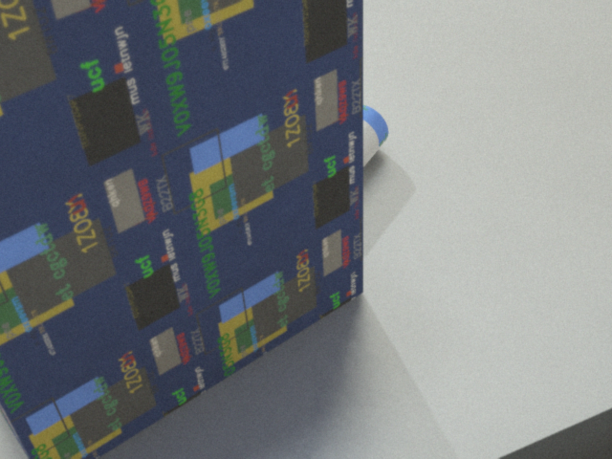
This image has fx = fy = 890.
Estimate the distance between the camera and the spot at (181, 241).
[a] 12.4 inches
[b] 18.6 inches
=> [a] 12.4 inches
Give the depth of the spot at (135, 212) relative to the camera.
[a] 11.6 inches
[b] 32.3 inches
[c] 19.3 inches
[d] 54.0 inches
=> [a] 11.6 inches
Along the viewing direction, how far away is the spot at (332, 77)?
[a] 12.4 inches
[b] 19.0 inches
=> [a] 12.4 inches
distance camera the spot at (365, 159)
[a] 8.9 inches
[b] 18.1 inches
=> [b] 18.1 inches
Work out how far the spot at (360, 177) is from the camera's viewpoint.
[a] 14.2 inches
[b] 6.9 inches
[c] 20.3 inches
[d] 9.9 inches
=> [a] 14.2 inches
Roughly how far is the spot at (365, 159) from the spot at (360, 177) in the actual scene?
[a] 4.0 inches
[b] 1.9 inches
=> [a] 4.0 inches
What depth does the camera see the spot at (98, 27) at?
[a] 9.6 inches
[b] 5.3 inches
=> [a] 9.6 inches
